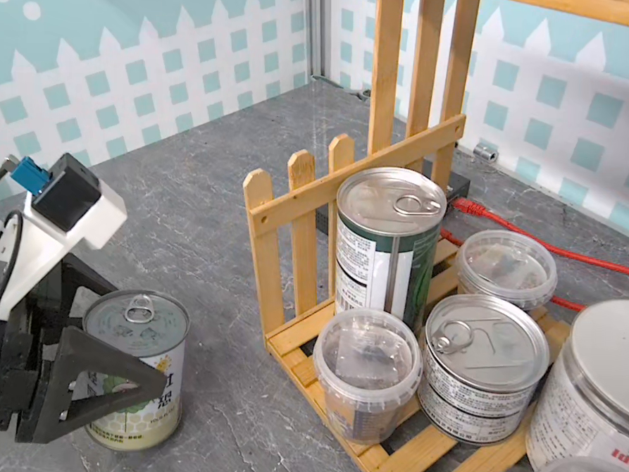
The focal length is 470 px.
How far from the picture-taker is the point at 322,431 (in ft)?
1.208

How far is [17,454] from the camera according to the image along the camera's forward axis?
34.8 cm

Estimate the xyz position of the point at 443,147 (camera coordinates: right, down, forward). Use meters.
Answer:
(0.111, -0.073, 0.434)

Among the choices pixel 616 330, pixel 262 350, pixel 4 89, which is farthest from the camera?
pixel 4 89

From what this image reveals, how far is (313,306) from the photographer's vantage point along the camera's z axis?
1.408 ft

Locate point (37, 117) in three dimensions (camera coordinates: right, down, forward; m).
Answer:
(-0.397, -0.158, 0.639)

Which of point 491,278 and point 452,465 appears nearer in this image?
point 452,465

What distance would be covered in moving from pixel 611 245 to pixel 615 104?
0.459 ft

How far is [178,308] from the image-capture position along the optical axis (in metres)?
0.353

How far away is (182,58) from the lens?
734mm

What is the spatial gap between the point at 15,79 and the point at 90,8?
0.443 ft

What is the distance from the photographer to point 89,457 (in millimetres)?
348

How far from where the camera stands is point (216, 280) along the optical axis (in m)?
0.489

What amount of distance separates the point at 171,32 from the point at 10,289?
0.553 metres

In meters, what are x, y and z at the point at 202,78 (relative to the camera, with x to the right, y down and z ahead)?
(-0.188, -0.243, 0.771)

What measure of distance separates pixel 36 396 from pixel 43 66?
51.2 centimetres

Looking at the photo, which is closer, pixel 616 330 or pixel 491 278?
pixel 616 330

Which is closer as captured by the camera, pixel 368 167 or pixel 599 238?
pixel 368 167

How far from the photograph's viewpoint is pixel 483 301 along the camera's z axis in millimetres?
351

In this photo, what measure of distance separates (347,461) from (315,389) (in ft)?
0.176

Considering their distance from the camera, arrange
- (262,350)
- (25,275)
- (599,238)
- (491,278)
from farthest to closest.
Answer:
1. (599,238)
2. (262,350)
3. (491,278)
4. (25,275)

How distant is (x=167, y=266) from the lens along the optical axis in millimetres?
504

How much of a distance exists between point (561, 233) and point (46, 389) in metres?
0.509
